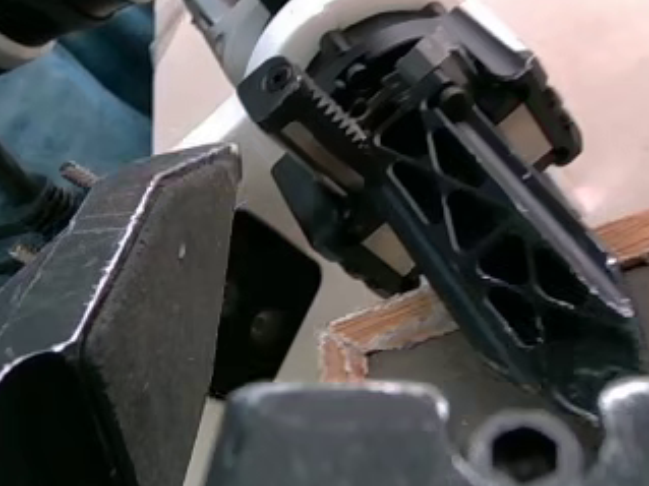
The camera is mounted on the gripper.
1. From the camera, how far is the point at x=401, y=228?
13.9 centimeters
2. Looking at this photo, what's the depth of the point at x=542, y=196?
12.7 centimeters
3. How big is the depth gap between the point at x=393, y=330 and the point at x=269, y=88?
5.0 centimeters
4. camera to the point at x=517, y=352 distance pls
12.1 centimeters
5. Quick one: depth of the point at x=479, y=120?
13.7 centimeters
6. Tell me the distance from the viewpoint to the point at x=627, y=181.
20.3 centimeters
